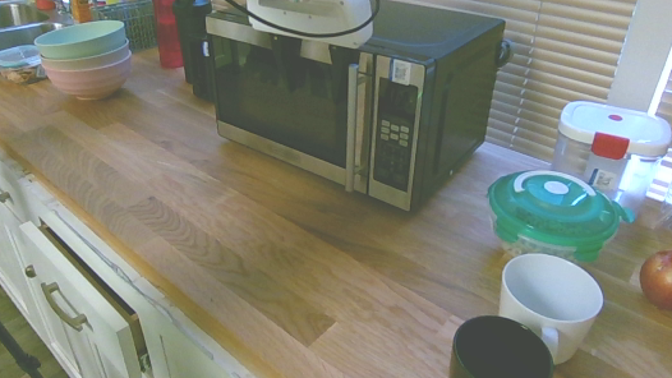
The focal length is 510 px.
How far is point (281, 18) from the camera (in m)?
0.714
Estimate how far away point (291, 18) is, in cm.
70.2
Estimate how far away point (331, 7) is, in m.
0.652
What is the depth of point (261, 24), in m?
0.746
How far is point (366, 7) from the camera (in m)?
0.641
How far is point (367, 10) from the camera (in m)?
0.644
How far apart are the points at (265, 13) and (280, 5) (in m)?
0.035
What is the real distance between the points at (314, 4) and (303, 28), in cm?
4.3
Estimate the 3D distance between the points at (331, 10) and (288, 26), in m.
0.084
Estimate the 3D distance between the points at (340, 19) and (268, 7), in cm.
12.5
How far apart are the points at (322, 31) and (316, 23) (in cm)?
1.3
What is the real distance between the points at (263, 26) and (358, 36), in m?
0.170
